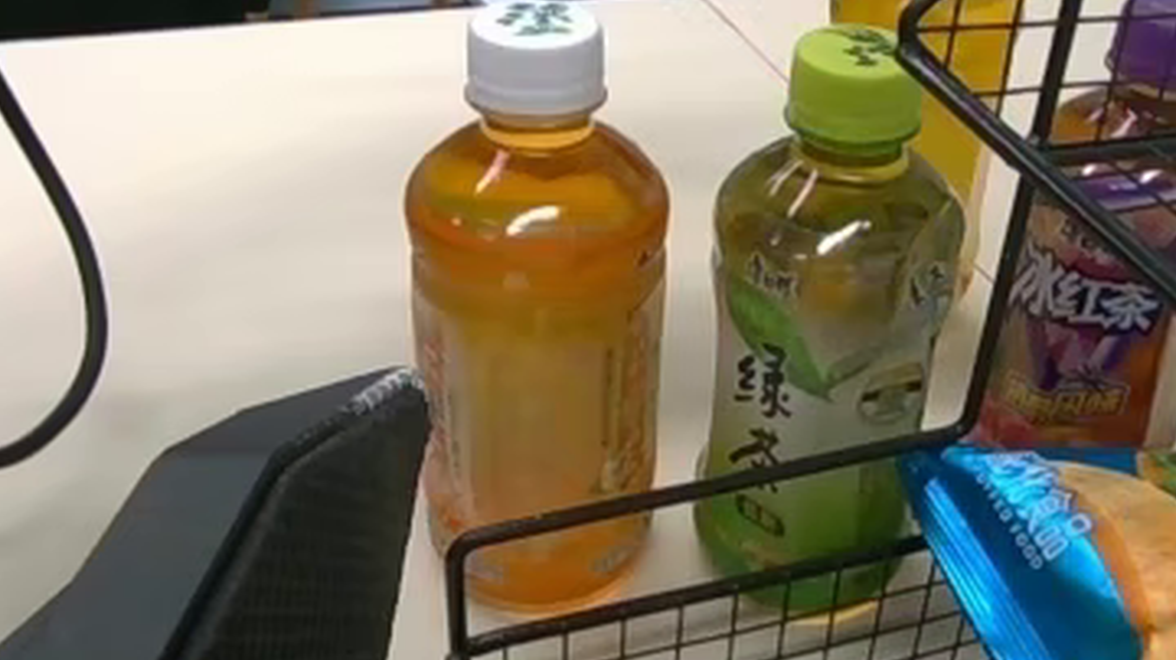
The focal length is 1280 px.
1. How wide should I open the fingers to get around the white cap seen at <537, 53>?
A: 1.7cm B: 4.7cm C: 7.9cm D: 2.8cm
D
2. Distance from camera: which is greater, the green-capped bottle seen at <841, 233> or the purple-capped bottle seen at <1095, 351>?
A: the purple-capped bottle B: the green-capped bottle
A
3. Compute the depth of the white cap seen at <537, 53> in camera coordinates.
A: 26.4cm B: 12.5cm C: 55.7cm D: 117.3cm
A
